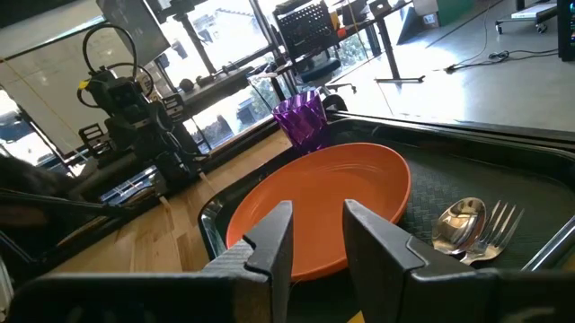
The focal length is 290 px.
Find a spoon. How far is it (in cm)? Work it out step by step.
Pixel: (456, 223)
Opposite edges: (445, 211), (473, 239)
Size in pixels = √((473 − 445)² + (239 − 211)²) = 40 px
Real size ≈ 3.5 cm
Distance = focal length × real size / size in pixels = 290 × 3.5 / 40 = 25.4 cm
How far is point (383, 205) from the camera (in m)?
0.350
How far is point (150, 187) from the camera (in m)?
0.774
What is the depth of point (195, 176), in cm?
72.8
